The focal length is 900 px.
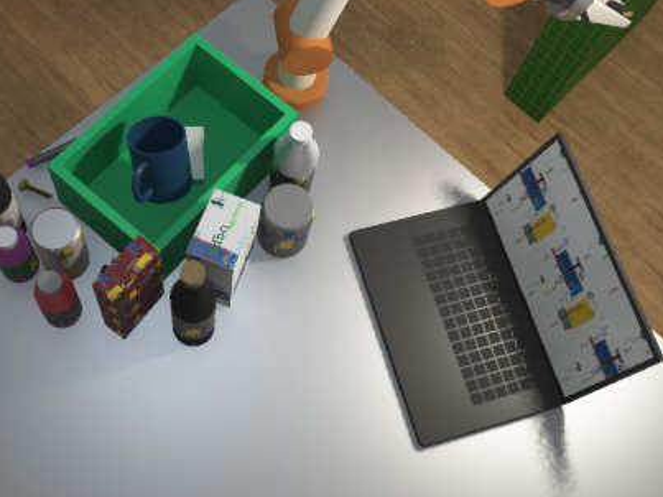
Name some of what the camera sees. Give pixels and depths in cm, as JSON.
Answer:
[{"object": "box", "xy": [226, 242], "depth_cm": 117.1}, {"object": "laptop", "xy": [504, 301], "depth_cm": 135.7}, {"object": "bottle", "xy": [295, 158], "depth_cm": 123.3}]

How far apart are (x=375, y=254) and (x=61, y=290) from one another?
459mm

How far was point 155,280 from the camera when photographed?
121.5 centimetres

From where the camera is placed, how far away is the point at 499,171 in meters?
2.276

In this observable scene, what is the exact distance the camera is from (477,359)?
131.8 centimetres

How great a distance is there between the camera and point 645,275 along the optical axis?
7.302 feet

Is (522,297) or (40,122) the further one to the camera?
(40,122)

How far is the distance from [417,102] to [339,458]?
1270 mm

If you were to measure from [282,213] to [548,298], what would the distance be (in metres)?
0.402

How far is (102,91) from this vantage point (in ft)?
7.251

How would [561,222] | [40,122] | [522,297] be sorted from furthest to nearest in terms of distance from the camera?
[40,122] → [522,297] → [561,222]

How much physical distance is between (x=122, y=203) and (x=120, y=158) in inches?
2.92

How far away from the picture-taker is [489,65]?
7.839 feet

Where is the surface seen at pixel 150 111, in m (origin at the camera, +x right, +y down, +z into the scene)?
(-0.273, -0.207, 1.350)

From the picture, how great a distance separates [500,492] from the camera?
4.155 ft

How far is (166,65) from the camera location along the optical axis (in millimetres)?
1303

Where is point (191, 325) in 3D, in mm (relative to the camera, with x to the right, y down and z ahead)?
(-183, 100, 1180)

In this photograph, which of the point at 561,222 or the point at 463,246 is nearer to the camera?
the point at 561,222
